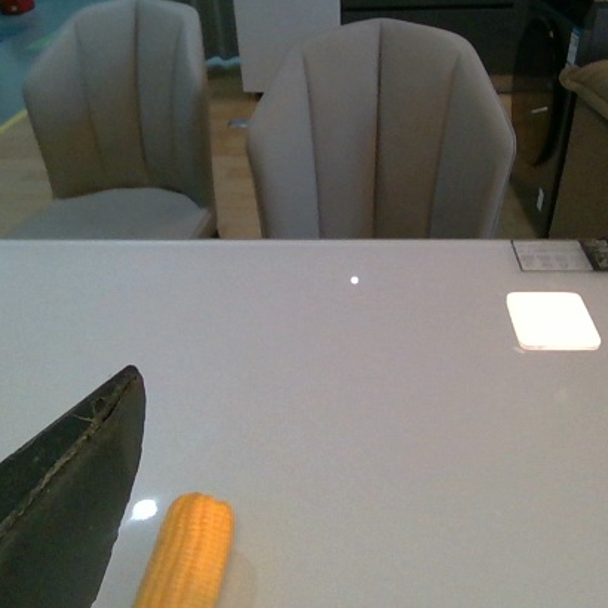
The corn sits 13 in from the gripper's fingertips.
